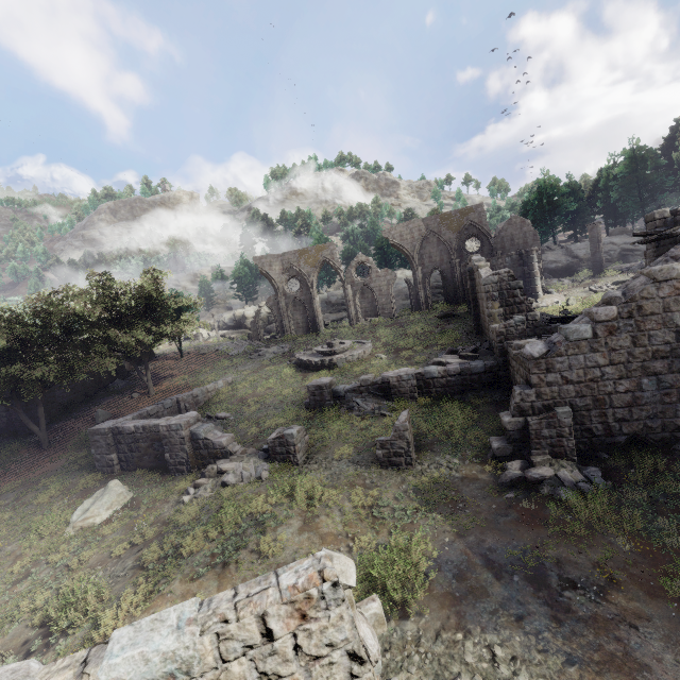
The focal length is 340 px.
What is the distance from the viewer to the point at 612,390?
1097cm

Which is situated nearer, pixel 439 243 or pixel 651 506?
pixel 651 506

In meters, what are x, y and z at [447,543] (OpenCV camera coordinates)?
(3.01, 5.68, 9.48)

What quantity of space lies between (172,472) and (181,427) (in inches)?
92.5

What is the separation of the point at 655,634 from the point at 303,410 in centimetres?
1500

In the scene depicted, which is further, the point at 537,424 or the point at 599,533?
the point at 537,424

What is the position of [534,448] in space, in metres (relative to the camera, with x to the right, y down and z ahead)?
(6.59, 3.68, 11.48)

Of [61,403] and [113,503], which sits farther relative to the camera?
[61,403]

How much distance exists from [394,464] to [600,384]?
7.42 meters

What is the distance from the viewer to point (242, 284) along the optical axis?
67812mm

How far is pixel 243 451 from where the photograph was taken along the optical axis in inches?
601

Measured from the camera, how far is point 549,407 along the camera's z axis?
11.5 m

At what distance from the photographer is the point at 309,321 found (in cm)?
3966

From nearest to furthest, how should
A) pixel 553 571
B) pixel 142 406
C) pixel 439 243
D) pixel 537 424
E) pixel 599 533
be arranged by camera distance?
pixel 553 571 < pixel 599 533 < pixel 537 424 < pixel 142 406 < pixel 439 243

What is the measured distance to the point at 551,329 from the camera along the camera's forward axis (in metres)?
19.4

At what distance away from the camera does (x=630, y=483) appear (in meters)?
9.97

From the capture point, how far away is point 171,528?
38.4ft

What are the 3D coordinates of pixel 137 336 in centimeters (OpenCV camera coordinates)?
(-1474, -27, 2477)

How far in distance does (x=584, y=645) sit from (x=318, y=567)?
6.82 m

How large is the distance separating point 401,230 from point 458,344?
17.9m

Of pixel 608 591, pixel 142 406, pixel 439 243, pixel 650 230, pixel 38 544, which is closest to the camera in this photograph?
pixel 608 591

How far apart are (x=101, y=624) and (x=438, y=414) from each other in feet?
43.0

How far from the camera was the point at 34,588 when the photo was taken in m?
10.8
